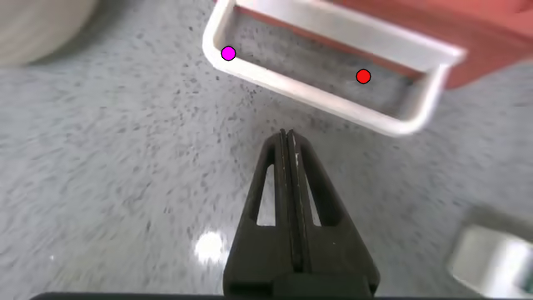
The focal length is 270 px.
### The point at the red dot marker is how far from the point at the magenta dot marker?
roughly 10.8 centimetres

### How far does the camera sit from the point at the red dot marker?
roughly 20.9 centimetres

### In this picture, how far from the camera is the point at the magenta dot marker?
roughly 21.6 centimetres

